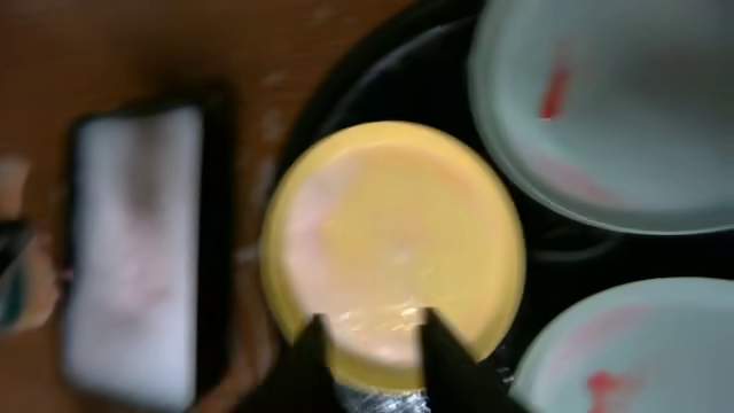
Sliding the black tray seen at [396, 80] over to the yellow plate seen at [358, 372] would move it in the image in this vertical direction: down.
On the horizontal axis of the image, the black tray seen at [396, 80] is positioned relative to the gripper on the right.
